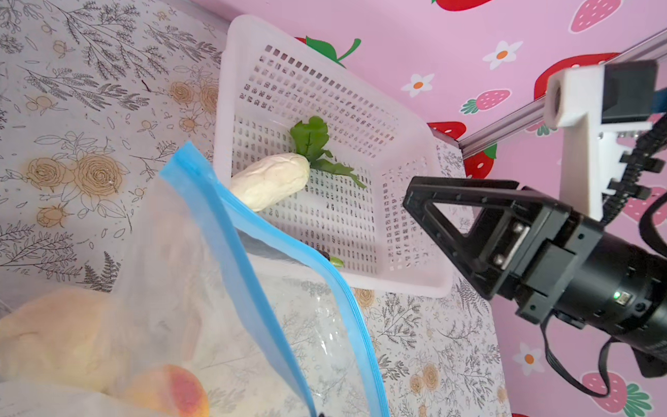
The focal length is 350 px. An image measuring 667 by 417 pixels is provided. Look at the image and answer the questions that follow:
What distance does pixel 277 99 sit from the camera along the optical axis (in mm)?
479

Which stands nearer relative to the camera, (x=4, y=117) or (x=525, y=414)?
(x=4, y=117)

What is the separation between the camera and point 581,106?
0.218 meters

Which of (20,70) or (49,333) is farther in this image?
(20,70)

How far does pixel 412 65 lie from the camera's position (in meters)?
0.664

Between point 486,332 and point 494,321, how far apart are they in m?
0.104

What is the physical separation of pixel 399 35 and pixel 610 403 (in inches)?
27.98

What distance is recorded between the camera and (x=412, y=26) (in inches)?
23.18

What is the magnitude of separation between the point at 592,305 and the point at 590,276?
0.018 meters

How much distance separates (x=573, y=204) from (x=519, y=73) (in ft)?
1.925

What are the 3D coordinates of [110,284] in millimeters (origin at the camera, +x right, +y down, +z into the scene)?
(-212, 68, 313)

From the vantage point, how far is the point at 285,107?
1.619 ft

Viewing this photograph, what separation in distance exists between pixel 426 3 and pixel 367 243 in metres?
0.351

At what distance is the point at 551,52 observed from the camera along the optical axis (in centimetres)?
67.7

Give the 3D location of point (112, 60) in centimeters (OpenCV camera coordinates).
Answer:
(-24.4, -15.0, 38.2)

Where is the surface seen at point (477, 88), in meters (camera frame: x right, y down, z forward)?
(0.291, -0.224, 0.745)

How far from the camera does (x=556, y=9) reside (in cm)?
59.3

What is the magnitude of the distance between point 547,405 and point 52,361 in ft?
2.726

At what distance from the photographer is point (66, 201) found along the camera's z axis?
1.023ft

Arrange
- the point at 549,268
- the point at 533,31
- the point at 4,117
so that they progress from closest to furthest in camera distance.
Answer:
1. the point at 549,268
2. the point at 4,117
3. the point at 533,31

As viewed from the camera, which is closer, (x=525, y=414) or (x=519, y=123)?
(x=525, y=414)

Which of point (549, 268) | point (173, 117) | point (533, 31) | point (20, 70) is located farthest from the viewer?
point (533, 31)

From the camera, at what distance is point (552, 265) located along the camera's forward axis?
0.204 m
